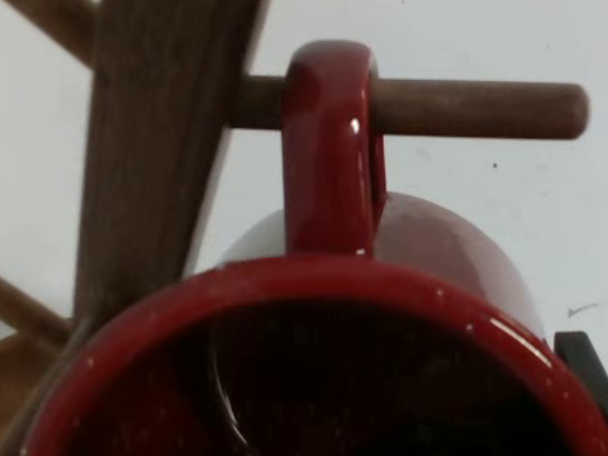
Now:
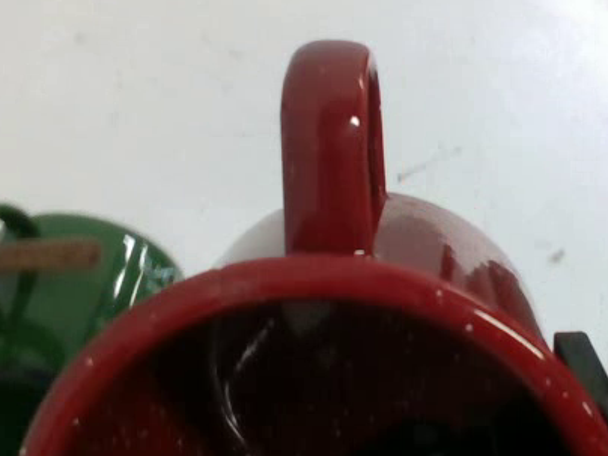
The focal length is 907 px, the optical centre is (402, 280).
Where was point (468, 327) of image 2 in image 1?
moved
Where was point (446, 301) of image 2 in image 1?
moved
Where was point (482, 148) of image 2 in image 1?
out of view
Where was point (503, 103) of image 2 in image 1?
out of view
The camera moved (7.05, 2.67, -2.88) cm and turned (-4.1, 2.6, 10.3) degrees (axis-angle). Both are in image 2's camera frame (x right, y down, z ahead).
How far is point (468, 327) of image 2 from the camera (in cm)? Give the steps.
Match in image 1: it moved, so can't triangulate
Depth ≈ 12.9 cm
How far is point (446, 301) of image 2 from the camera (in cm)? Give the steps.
Match in image 1: it moved, so can't triangulate
Depth ≈ 12.8 cm
